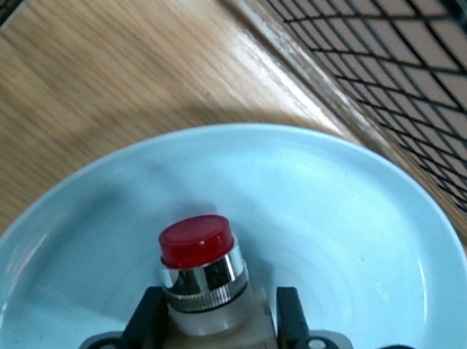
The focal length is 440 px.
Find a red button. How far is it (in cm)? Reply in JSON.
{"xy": [197, 240], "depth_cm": 13.2}
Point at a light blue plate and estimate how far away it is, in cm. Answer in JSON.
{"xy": [331, 221], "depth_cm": 16.4}
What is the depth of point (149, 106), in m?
0.143
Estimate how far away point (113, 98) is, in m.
0.141
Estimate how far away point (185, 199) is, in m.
0.152
